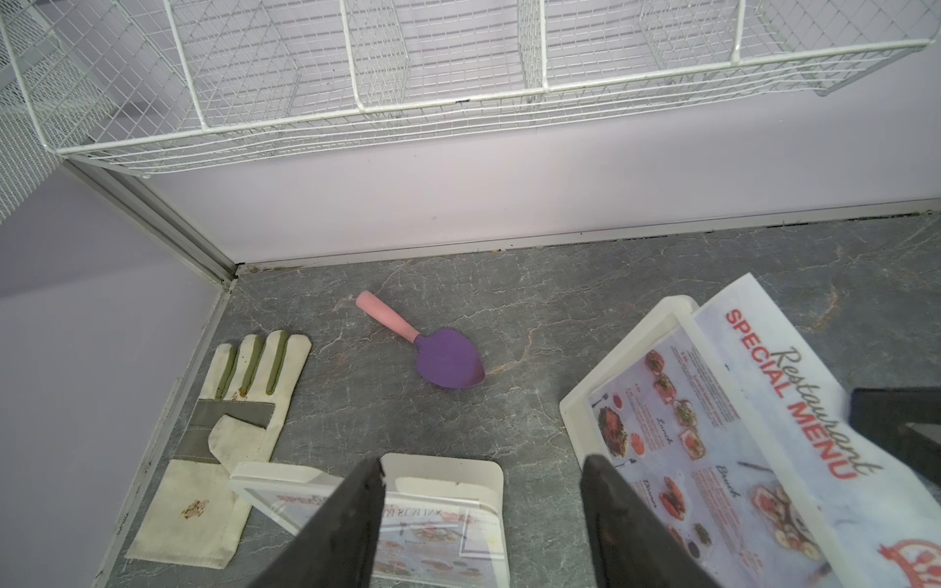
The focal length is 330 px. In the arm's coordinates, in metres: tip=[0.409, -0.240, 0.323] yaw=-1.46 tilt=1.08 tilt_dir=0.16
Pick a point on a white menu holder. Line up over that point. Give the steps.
White menu holder: pixel (442, 544)
Spot straight below the gripper: (492, 503)
Gap right in the image ≈ -0.036 m
Gap up in the image ≈ -0.017 m
Image right, in the arm's axes = (cos(yaw), sin(yaw)) = (cos(-1.46), sin(-1.46)) = (0.111, -0.994)
Image up, in the arm's axes = (-sin(yaw), cos(yaw)) = (0.994, 0.111)
Move = gap right × image right + gap up × image up = -0.036 × (0.111, -0.994) + (-0.017) × (0.994, 0.111) = (-0.021, 0.034) m
Target = tip + move = (0.409, -0.240) + (-0.021, 0.034) = (0.388, -0.206) m
Length of the move = √((-0.021)² + 0.034²) = 0.040 m
Lined up already (within 0.02 m)? 0.040 ≥ 0.02, so no
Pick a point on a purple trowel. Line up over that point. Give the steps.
Purple trowel: pixel (449, 364)
Spot straight below the gripper: (492, 503)
Gap right in the image ≈ -0.062 m
Gap up in the image ≈ 0.161 m
Image right, in the arm's axes = (cos(yaw), sin(yaw)) = (cos(-1.46), sin(-1.46)) = (0.111, -0.994)
Image up, in the arm's axes = (-sin(yaw), cos(yaw)) = (0.994, 0.111)
Move = gap right × image right + gap up × image up = -0.062 × (0.111, -0.994) + 0.161 × (0.994, 0.111) = (0.153, 0.079) m
Target = tip + move = (0.409, -0.240) + (0.153, 0.079) = (0.562, -0.161) m
Length of the move = √(0.153² + 0.079²) = 0.172 m
Lined up already (within 0.02 m)? 0.172 ≥ 0.02, so no
